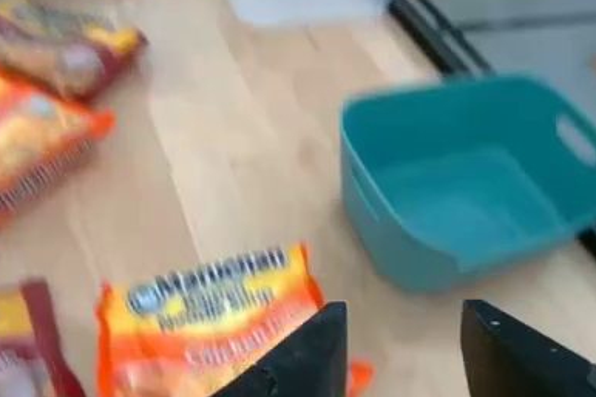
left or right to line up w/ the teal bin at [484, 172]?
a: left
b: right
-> b
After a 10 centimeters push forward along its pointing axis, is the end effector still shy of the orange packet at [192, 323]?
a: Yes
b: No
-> a
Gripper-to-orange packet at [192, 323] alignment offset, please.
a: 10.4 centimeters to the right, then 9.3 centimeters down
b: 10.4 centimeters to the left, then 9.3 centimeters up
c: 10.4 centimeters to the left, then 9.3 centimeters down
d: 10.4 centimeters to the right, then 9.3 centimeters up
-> c
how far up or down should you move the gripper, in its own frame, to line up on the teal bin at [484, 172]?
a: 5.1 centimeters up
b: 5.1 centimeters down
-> b
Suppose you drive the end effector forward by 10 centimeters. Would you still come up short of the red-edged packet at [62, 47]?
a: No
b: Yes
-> b
